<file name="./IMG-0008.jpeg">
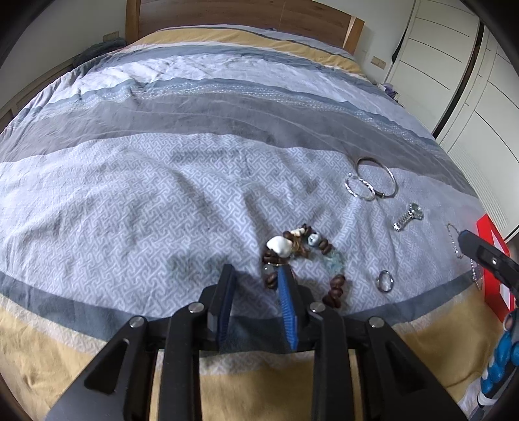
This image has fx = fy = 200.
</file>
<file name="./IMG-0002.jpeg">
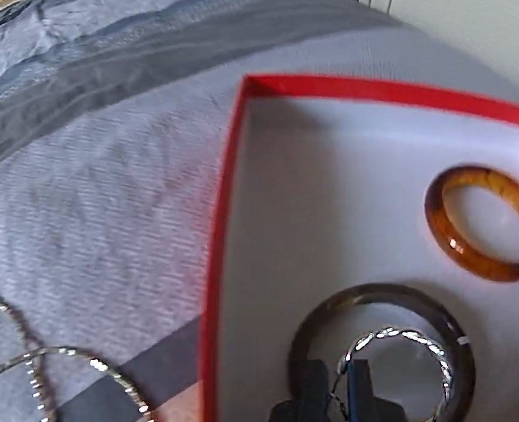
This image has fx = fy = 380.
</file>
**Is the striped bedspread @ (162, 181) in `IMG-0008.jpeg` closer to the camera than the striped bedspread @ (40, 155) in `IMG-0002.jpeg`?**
yes

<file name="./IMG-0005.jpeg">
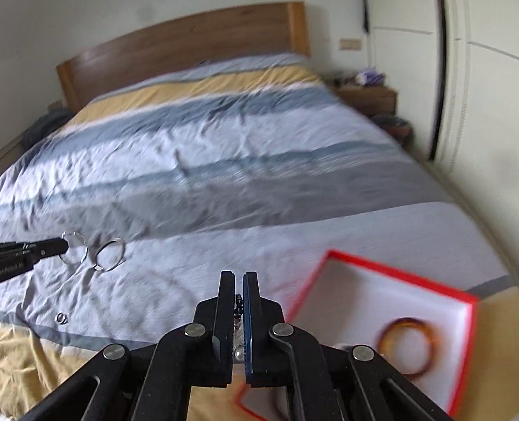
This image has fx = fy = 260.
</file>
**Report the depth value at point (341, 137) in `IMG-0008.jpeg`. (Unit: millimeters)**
259 mm

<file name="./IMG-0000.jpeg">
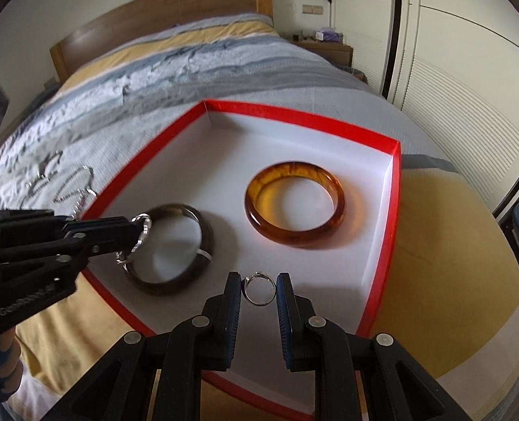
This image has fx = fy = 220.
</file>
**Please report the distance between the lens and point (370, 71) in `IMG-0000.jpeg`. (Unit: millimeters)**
1083 mm

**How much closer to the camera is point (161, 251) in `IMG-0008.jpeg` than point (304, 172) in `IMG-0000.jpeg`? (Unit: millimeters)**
65 mm

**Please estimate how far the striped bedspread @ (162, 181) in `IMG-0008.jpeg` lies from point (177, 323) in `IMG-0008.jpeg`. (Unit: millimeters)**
121 mm

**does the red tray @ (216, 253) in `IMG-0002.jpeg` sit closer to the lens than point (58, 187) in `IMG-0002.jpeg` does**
yes

